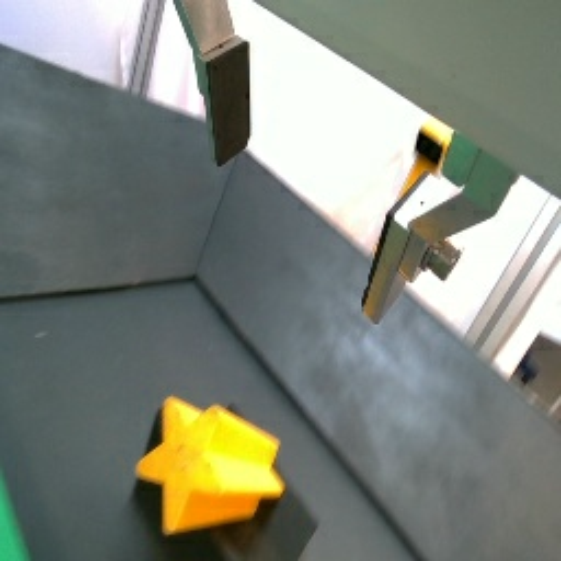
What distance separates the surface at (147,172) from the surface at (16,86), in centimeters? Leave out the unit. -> 16.3
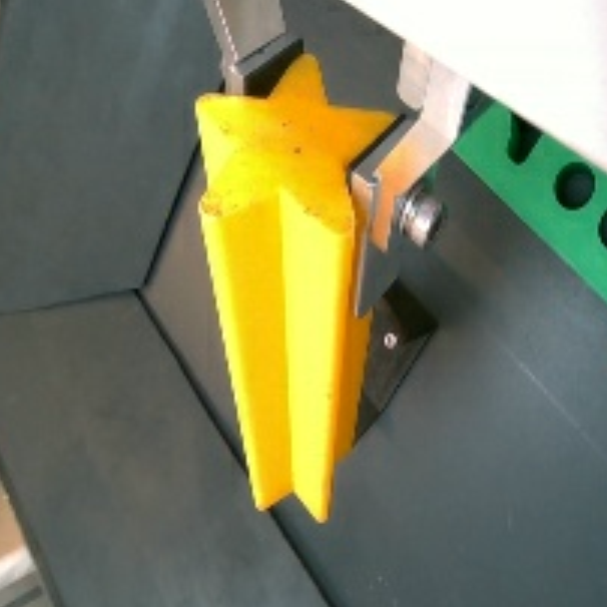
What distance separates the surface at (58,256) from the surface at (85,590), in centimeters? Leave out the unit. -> 28.2
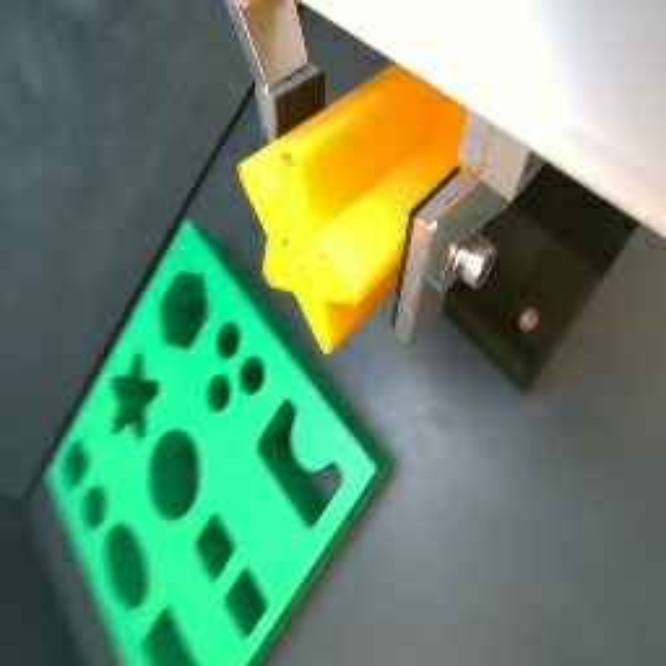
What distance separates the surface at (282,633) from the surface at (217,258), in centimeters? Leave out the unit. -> 23.5
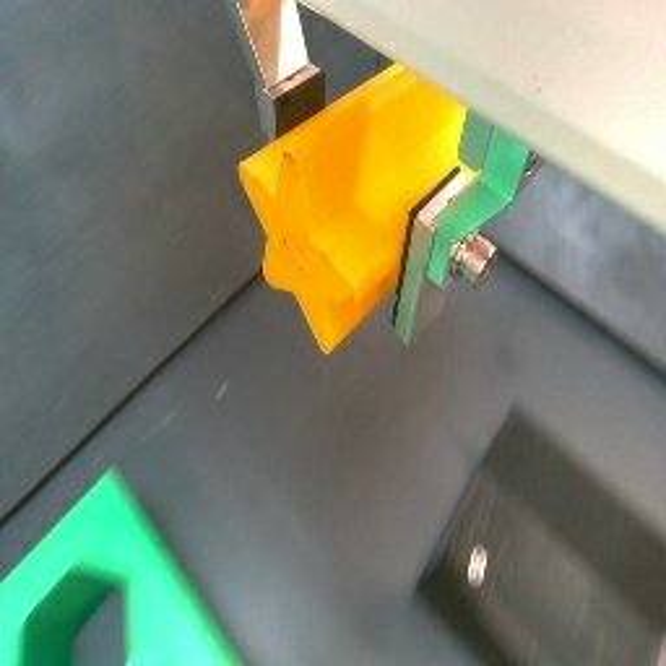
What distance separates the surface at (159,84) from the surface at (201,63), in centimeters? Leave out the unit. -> 3.5
